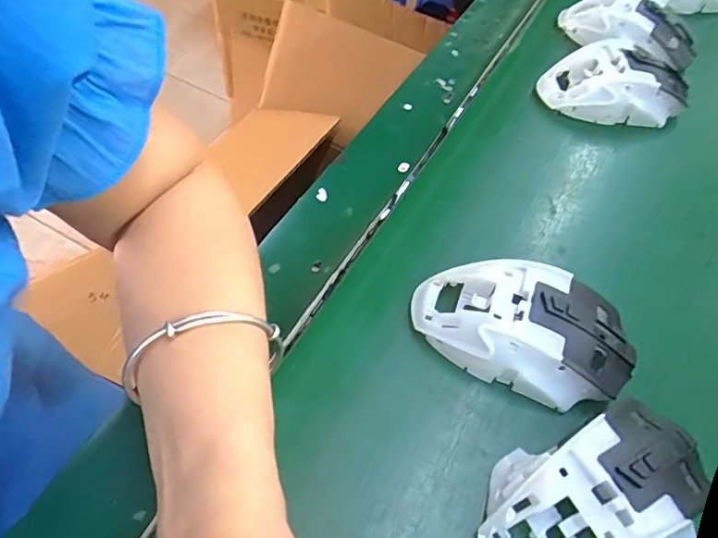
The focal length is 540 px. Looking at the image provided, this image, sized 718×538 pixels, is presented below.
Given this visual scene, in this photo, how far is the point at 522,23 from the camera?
1.643 ft

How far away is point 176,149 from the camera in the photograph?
27.8 centimetres

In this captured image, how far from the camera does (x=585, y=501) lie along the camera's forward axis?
0.23 m

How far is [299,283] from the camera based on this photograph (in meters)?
0.31

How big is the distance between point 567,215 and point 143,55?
27.4cm

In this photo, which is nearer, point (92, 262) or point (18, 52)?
point (18, 52)

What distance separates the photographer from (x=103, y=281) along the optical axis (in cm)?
62.7

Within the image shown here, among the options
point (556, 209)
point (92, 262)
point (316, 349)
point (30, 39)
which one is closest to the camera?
point (30, 39)

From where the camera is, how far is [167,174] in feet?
0.89

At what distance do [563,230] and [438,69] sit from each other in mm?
174

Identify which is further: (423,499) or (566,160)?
(566,160)

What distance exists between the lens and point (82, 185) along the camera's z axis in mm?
226

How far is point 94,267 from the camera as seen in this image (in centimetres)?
62.3

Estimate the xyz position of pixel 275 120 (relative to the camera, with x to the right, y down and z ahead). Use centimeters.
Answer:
(-13.9, -24.6, 89.4)

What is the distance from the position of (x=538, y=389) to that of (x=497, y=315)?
0.139ft

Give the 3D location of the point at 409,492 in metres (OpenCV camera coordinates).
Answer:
(0.024, 0.105, 0.254)

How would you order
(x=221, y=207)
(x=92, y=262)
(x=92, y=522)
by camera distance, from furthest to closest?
(x=92, y=262) > (x=221, y=207) > (x=92, y=522)

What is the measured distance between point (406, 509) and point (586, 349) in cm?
12.0

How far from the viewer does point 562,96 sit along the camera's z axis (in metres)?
0.42

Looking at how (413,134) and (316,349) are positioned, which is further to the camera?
(413,134)

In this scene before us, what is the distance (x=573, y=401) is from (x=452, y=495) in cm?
7.9

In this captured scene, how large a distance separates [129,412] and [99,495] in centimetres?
3.6

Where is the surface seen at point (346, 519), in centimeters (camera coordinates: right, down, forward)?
(-0.6, 11.5, 24.7)
